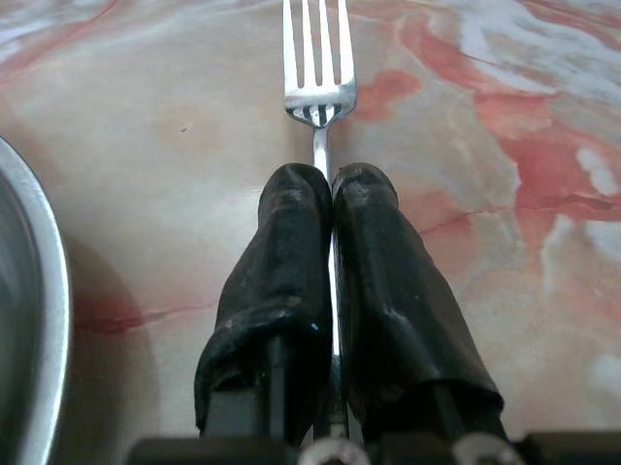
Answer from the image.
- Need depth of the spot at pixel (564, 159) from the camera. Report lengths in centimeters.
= 13.4
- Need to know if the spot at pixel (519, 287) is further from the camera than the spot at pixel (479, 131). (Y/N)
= N
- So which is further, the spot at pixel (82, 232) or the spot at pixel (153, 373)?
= spot at pixel (82, 232)
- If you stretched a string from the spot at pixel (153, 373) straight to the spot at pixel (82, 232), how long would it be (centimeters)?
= 5.0
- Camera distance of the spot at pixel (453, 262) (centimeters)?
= 10.9
